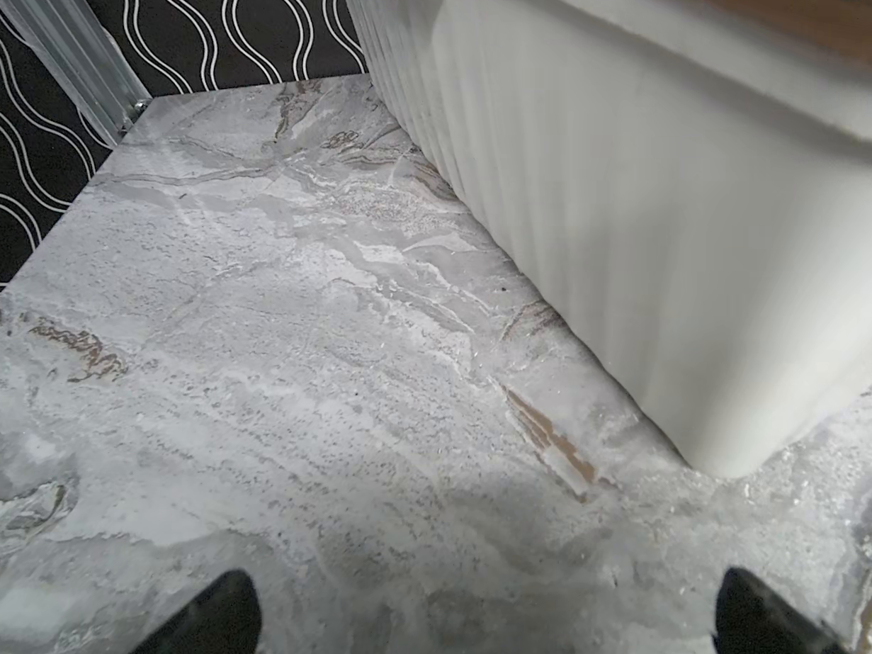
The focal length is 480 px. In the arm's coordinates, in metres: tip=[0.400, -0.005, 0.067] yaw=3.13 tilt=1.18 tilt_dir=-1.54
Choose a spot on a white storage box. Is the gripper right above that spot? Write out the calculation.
White storage box: pixel (702, 225)
Going straight down, the gripper lands at: (506, 653)
Offset right in the image ≈ 0.046 m
Offset up in the image ≈ 0.054 m
Image right, in the arm's axes = (cos(yaw), sin(yaw)) = (cos(3.13), sin(3.13)) = (-1.000, 0.012)
Image up, in the arm's axes = (-sin(yaw), cos(yaw)) = (-0.012, -1.000)
Move = offset right × image right + offset up × image up = 0.046 × (-1.000, 0.012) + 0.054 × (-0.012, -1.000) = (-0.047, -0.053) m
Goal = tip + move = (0.400, -0.005) + (-0.047, -0.053) = (0.353, -0.058) m
Distance to move = √((-0.047)² + (-0.053)²) = 0.071 m
Lined up (within 0.02 m)? 0.071 ≥ 0.02, so no
